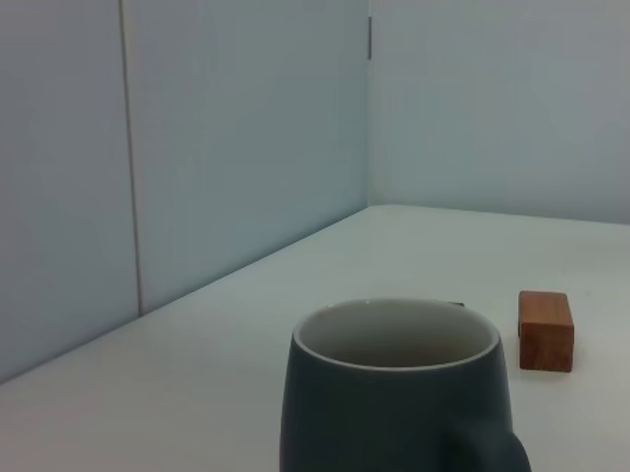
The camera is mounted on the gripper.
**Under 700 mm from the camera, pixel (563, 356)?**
yes

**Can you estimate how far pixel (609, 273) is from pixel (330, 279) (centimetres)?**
about 22.3 cm

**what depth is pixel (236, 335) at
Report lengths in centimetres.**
about 56.6 cm

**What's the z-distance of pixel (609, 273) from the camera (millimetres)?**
about 684 mm

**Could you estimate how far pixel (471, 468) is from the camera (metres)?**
about 0.279 m

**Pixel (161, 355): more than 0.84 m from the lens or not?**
no

